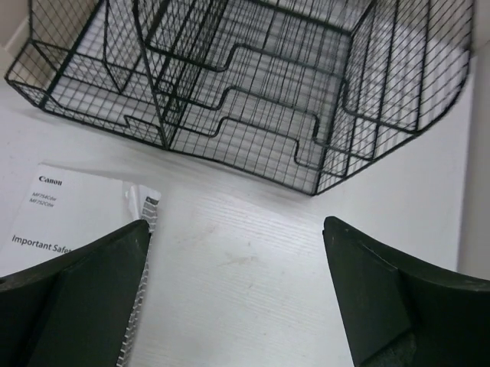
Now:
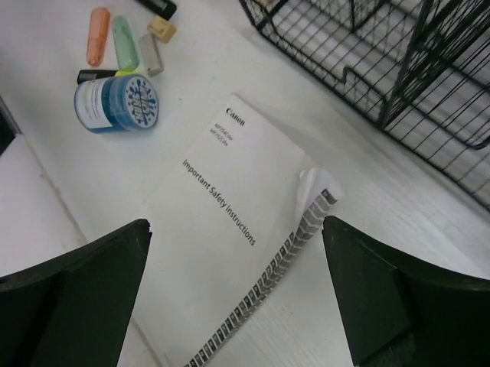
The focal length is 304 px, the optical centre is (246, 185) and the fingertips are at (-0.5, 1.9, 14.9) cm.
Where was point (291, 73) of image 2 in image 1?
[85, 133]
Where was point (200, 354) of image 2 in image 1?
out of view
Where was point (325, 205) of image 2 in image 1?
[152, 207]
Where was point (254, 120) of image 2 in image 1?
[70, 177]
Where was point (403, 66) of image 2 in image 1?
[156, 105]
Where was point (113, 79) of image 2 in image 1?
out of view
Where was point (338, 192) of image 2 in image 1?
[156, 195]
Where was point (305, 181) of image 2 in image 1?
[131, 197]
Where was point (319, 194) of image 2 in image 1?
[145, 201]
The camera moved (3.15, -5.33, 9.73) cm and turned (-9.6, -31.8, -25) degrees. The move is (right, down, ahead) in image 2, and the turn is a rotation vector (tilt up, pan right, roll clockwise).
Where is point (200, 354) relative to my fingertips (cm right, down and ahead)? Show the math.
In image 1: out of view, so can't triangulate
Estimated depth ≈ 30.4 cm
Right of the camera ≈ -4.7 cm
Down from the camera ≈ 17.1 cm
Offset = (right, down, depth) - fingertips = (-4.7, 17.1, 30.4) - (-0.5, 1.9, 14.9) = (-4.2, 15.2, 15.5) cm
Between the fingers? no
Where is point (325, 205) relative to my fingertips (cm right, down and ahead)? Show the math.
In image 1: (152, 207)
Lens distortion: small
With the camera's turn undone = (152, 207) rotated by (9.6, 31.8, 25) degrees = (331, 152)
Shift in y = 152 - 205 = -53 px
Pixels from centre = 152 - 185 = -33 px
Depth = (focal length · move down - pixels from centre · move ahead) / shift = (304 · (-5.33) - (-33) · 9.73) / (-53) = (-1620.32 - (-321.09)) / (-53) = -1299.23 / (-53) = 24.5 cm
Right of the camera = (x - centre x) · depth / focal length = (325 - 246) · 24.5 / 304 = 6.4 cm
Down from the camera = (y - centre y) · depth / focal length = (205 - 185) · 24.5 / 304 = 1.6 cm
Offset = (right, down, depth) - fingertips = (6.4, 1.6, 24.5) - (-0.5, 1.9, 14.9) = (6.9, -0.3, 9.6) cm
Between the fingers? no
